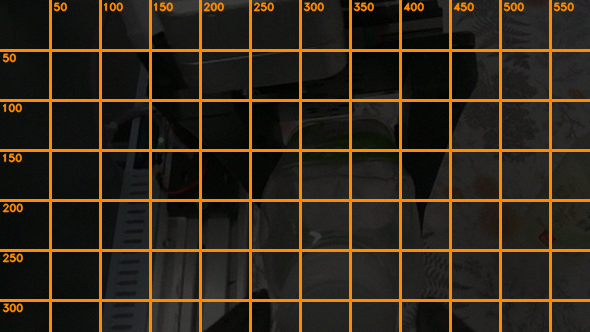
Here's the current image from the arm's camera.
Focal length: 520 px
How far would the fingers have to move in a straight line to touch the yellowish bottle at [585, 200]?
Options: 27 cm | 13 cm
27 cm
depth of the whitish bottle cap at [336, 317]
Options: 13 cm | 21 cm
13 cm
